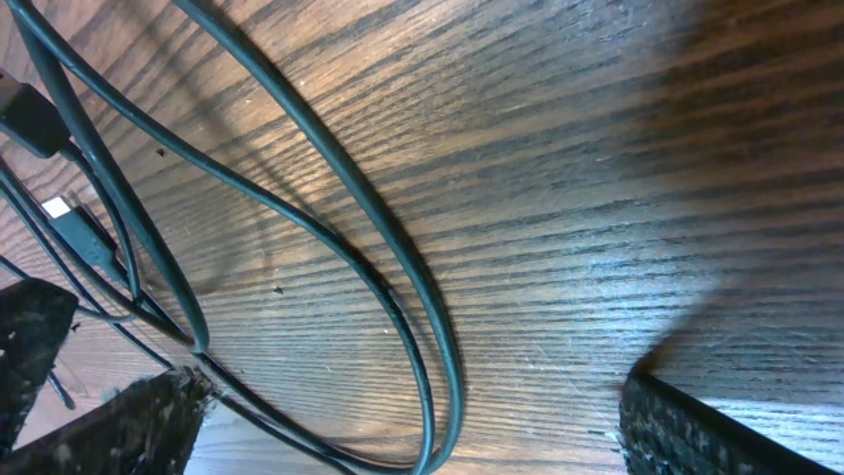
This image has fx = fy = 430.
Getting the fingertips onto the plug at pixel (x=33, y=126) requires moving 119 millimeters to the left, 47 millimeters up and 60 millimeters forward.
